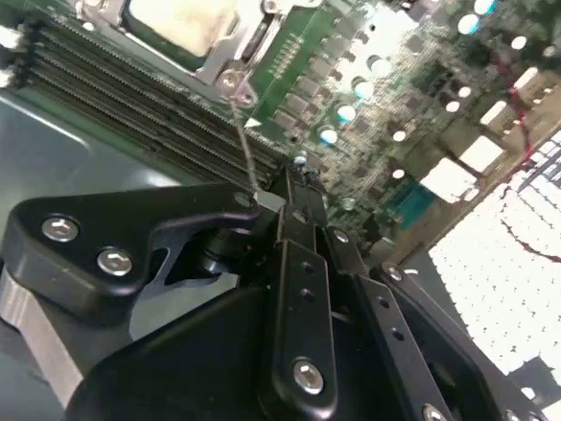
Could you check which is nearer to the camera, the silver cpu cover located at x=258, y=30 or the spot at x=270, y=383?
the spot at x=270, y=383
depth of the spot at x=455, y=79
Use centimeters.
about 18.4 cm
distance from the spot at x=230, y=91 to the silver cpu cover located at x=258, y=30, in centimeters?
about 3.1 cm
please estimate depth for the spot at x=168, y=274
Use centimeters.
about 9.7 cm
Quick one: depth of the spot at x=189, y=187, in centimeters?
about 10.2 cm
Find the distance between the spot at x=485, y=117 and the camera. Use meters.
about 0.184 m
